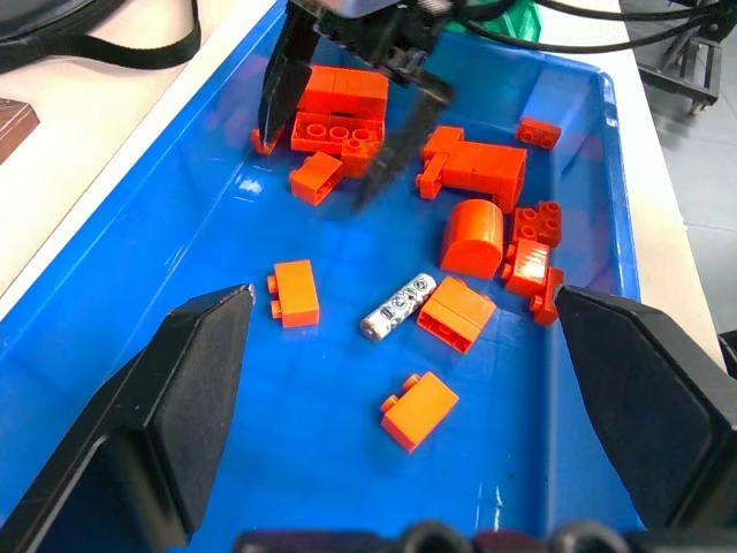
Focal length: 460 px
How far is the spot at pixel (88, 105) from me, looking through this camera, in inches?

Estimated at 11.9 in.

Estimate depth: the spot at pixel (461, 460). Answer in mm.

I'd estimate 197 mm.

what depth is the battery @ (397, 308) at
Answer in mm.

Somewhere near 221 mm.

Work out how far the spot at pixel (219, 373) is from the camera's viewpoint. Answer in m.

Depth: 0.080 m.

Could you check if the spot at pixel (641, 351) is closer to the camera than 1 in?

No.

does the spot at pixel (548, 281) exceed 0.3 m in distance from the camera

No.

